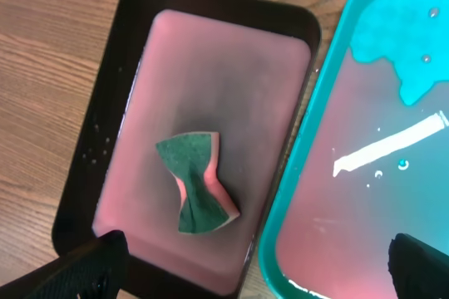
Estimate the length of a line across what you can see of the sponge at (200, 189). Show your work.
Physical span: about 8.5 cm
Opposite edges: (186, 134), (211, 230)
Span in pixels = sqrt((211 - 186)^2 + (230 - 134)^2) = 99 px
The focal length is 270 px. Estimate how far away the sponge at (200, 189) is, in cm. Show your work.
Distance = focal length * physical span / span in pixels = 270 * 8.5 / 99 = 23.2 cm
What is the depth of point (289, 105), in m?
0.248
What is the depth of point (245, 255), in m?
0.250
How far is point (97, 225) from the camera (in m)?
0.284
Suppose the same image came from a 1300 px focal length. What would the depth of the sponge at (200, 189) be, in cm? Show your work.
Distance = focal length * physical span / span in pixels = 1300 * 8.5 / 99 = 111.6 cm
